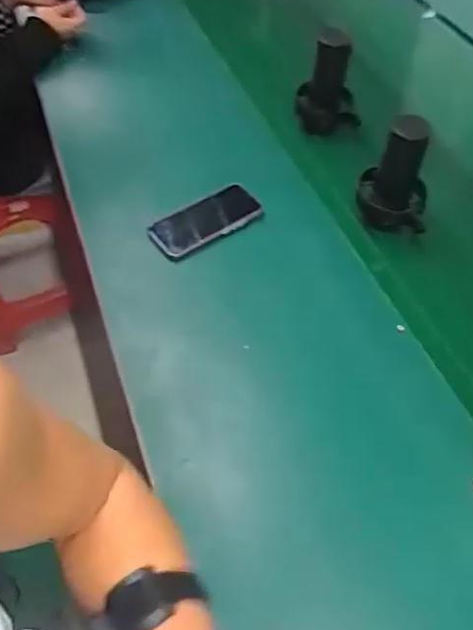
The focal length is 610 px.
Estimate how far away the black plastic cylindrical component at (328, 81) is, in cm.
98.4
